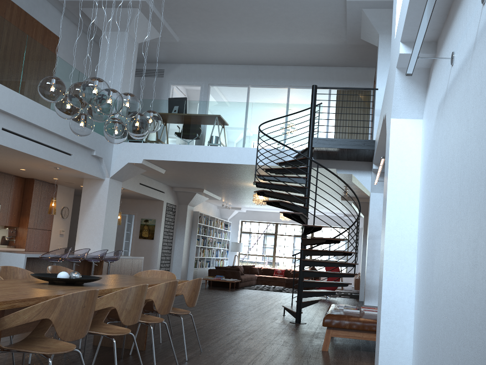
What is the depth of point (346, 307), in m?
7.140
